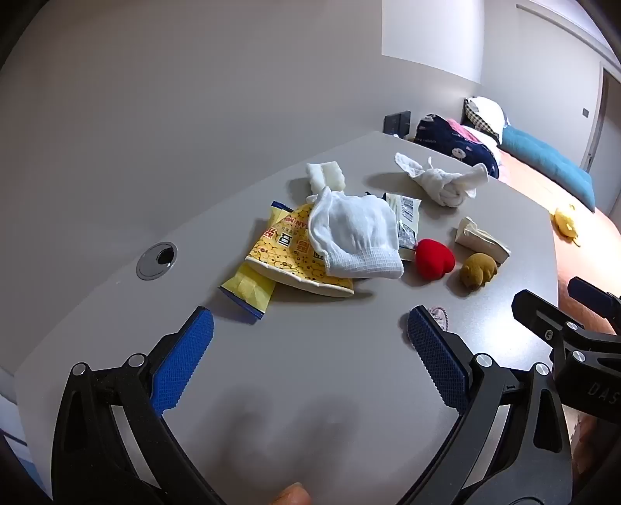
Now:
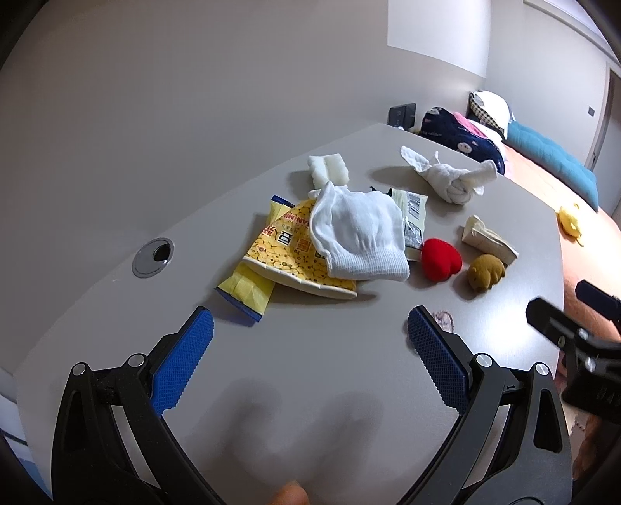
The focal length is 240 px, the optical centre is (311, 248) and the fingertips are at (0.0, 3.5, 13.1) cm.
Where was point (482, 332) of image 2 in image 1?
[476, 327]
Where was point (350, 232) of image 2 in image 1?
[347, 233]
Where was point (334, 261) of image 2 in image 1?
[332, 260]
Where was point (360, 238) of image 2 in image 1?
[356, 238]
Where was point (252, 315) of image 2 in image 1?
[254, 312]
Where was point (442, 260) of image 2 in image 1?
[436, 260]
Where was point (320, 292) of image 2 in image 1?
[319, 290]
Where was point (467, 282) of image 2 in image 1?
[460, 280]
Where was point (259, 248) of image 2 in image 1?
[260, 249]
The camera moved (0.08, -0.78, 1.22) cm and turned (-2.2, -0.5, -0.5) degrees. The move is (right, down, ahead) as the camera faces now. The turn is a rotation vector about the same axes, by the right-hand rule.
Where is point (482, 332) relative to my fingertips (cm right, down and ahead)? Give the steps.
Match in image 1: (476, 327)
Lens distortion: too large to triangulate
Estimated depth ≈ 17.9 cm
Right of the camera ≈ 16.6 cm
Down from the camera ≈ 8.2 cm
From the fingertips = (right, down, depth) − fingertips = (16.6, 8.2, 17.9) − (0.0, 3.5, 13.1) = (16.6, 4.7, 4.8) cm
Between the fingers? no
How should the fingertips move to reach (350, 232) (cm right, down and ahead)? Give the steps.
Match in image 1: (347, 233)
Lens distortion: small
With the camera's turn undone = (347, 233) rotated by (2.2, 0.5, 0.5) degrees = (349, 224)
Parallax in y = 224 − 232 = -8 px, too small to triangulate
Estimated depth ≈ 20.1 cm
Right of the camera = (x − centre x) × depth / focal length = (350 − 311) × 20.1 / 240 = 3.3 cm
Down from the camera = (y − centre y) × depth / focal length = (232 − 248) × 20.1 / 240 = -1.3 cm
From the fingertips = (right, down, depth) − fingertips = (3.3, -1.3, 20.1) − (0.0, 3.5, 13.1) = (3.3, -4.8, 7.0) cm
Between the fingers? no
